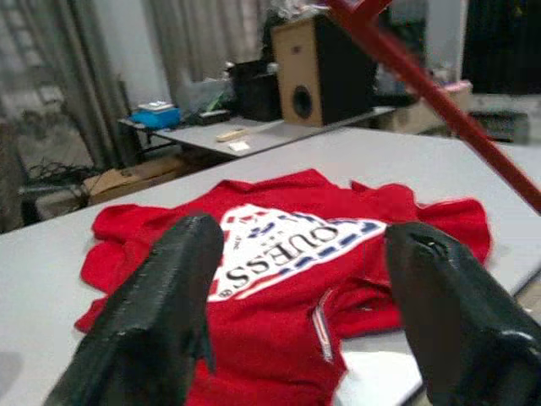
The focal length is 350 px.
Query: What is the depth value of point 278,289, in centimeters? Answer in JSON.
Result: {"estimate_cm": 32.8}
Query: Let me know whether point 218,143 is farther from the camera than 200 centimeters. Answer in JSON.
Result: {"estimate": false}
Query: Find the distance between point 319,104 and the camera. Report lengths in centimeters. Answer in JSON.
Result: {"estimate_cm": 111.6}
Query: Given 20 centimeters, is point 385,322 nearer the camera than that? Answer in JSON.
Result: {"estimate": false}
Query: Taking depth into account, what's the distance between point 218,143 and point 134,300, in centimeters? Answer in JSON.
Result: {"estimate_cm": 110.7}
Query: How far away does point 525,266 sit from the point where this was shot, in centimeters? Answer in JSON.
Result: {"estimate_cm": 37.0}
